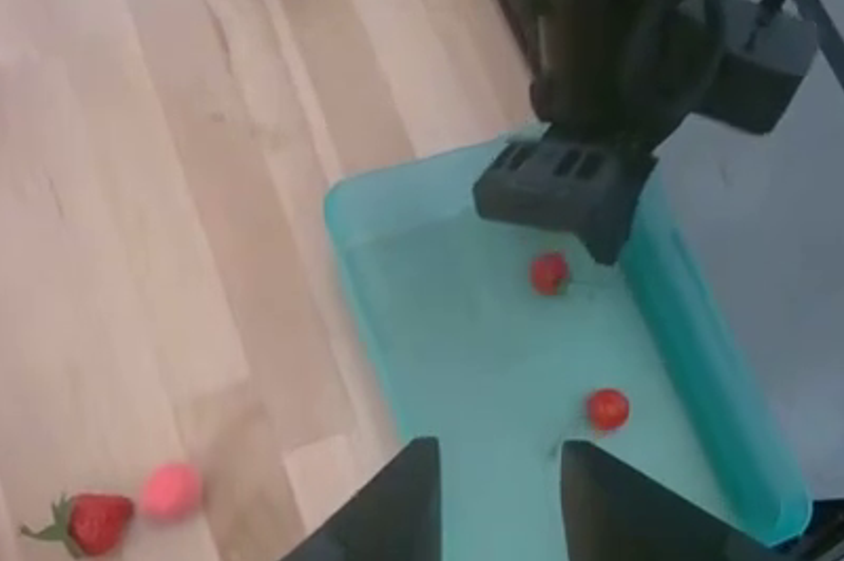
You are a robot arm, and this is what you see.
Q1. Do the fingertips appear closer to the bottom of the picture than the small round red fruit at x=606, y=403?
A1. yes

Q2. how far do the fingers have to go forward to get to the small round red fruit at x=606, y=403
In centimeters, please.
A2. 27.3

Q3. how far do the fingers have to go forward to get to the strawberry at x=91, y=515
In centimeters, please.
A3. 19.5

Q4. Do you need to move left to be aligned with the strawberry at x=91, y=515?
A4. yes

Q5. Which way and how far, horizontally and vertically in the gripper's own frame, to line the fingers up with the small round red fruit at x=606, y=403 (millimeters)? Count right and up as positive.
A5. +95, -105

